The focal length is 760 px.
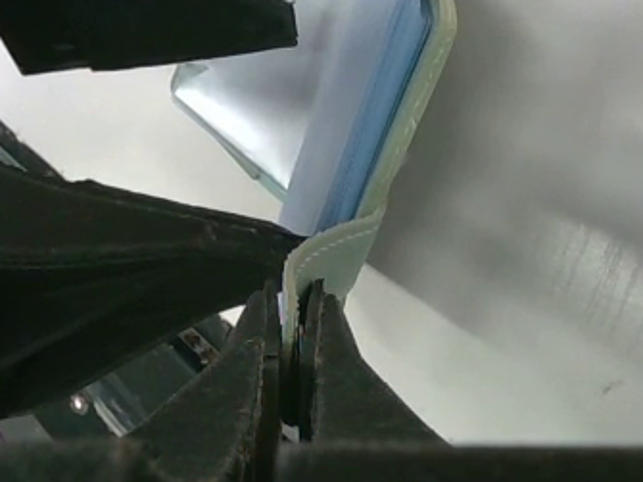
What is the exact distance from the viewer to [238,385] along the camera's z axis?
0.096 m

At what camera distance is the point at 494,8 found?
0.191 m

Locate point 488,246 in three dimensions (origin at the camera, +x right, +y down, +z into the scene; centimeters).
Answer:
(4.5, 0.1, 20.5)

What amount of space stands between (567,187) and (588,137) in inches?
0.53

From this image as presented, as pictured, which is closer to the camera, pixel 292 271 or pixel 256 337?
pixel 256 337

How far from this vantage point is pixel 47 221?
126 millimetres

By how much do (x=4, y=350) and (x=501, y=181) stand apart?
12.6 cm

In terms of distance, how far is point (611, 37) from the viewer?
0.558 feet

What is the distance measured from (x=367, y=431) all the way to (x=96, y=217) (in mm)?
73

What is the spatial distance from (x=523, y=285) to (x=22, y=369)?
124 mm

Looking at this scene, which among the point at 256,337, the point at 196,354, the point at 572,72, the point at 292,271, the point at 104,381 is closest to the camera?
the point at 256,337

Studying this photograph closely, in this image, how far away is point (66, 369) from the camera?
0.166m

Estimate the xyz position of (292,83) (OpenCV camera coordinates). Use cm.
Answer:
(-0.9, -5.0, 23.6)

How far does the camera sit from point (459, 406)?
0.222m

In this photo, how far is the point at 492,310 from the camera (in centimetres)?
20.8

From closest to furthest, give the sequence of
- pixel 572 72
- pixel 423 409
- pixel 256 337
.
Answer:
pixel 256 337 → pixel 572 72 → pixel 423 409

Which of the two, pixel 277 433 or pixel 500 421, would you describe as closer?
pixel 277 433

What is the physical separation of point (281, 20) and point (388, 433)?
5.91 inches

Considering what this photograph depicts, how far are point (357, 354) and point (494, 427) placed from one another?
12.1 cm

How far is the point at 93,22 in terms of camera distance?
7.70 inches

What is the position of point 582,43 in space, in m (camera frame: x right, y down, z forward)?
(0.062, -0.047, 0.175)

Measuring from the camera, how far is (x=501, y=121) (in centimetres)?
19.5
